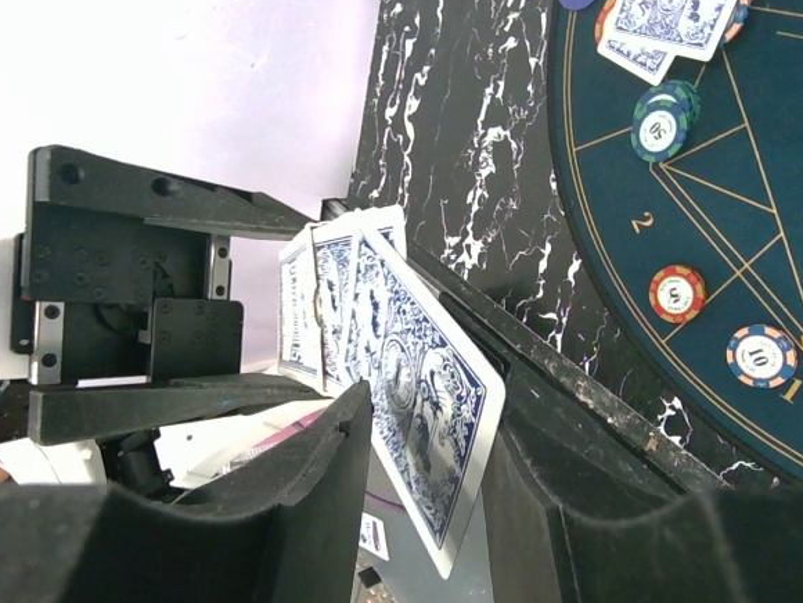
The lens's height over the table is 374 mm.
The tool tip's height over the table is 292 mm.
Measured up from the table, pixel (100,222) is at 348 mm.
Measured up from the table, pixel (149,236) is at 330 mm.
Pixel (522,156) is 0 mm above the table.
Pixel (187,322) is 318 mm above the table.
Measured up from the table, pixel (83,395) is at 366 mm.
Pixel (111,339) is 351 mm above the table.
